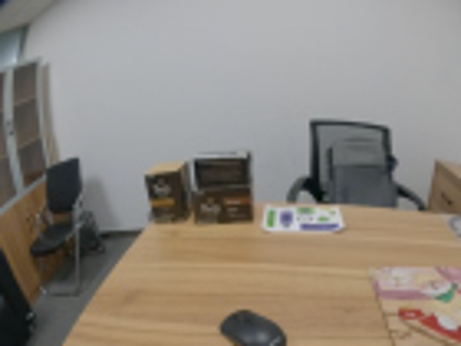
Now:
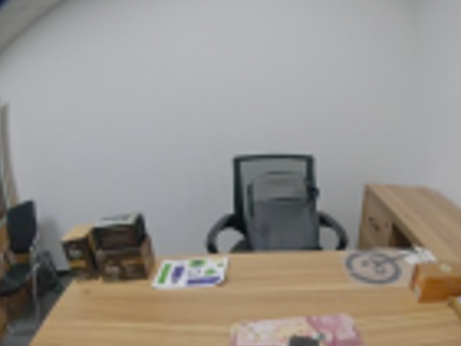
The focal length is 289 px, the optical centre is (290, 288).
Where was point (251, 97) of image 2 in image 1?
[323, 66]
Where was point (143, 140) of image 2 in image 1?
[206, 99]
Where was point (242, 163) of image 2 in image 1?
[319, 127]
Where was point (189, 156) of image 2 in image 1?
[255, 118]
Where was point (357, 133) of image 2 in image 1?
[423, 111]
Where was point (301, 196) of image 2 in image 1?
[380, 163]
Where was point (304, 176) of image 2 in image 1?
[381, 145]
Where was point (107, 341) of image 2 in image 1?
[217, 282]
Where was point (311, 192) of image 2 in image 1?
[389, 162]
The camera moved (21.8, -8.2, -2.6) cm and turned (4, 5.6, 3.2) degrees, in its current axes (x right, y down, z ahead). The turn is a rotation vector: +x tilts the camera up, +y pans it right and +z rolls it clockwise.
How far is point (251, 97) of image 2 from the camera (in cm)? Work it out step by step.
Same point in image 1: (323, 66)
Lens distortion: too large to triangulate
Depth ≈ 143.4 cm
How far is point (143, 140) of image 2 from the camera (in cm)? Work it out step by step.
Same point in image 1: (206, 99)
Lens distortion: too large to triangulate
Depth ≈ 150.0 cm
